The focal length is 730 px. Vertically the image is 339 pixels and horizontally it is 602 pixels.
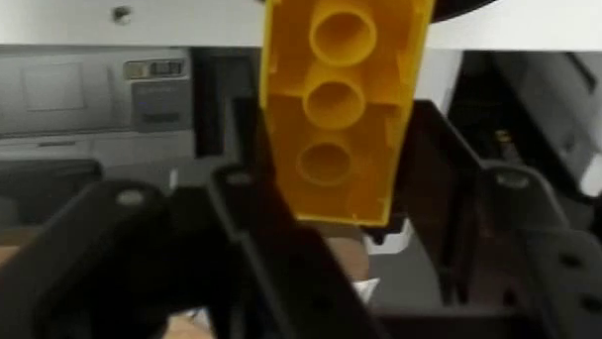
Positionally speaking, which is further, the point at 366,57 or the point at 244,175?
the point at 366,57

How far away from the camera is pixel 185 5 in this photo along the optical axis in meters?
0.342

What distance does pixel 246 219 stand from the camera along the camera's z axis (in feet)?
0.367

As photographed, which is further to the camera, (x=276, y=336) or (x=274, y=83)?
(x=274, y=83)

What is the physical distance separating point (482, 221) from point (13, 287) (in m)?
0.080

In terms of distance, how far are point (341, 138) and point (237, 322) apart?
6.6 centimetres

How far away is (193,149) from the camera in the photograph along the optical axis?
113.2 cm

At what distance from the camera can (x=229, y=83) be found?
3.716 ft

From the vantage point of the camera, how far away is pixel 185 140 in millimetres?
1113

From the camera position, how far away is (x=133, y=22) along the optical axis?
0.343 meters

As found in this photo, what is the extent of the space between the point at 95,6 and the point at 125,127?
0.768 metres

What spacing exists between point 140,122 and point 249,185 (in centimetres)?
98.6

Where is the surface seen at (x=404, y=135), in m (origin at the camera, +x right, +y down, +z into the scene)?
(0.023, -0.008, 0.170)

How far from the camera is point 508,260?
11.5cm

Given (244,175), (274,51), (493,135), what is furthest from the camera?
(493,135)

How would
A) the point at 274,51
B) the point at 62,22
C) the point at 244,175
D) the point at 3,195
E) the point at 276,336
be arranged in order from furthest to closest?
1. the point at 3,195
2. the point at 62,22
3. the point at 274,51
4. the point at 244,175
5. the point at 276,336

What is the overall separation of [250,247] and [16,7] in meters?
0.273

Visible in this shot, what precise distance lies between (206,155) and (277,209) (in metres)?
1.080

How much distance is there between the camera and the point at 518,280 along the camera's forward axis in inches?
4.21

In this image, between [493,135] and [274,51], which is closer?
[274,51]

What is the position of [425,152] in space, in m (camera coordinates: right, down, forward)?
(0.026, -0.004, 0.162)

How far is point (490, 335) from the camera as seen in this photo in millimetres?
99

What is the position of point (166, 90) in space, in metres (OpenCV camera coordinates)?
(-0.198, -0.116, 1.050)
